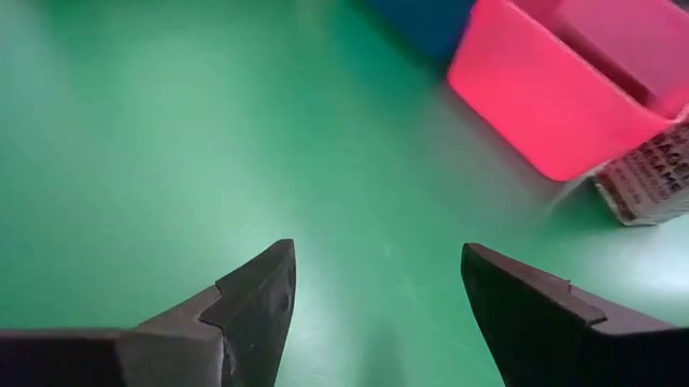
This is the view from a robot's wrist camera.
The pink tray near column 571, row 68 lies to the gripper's right.
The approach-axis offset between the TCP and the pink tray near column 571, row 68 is 10 cm.
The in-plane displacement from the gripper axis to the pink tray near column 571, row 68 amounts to 10 cm to the right and 5 cm up.
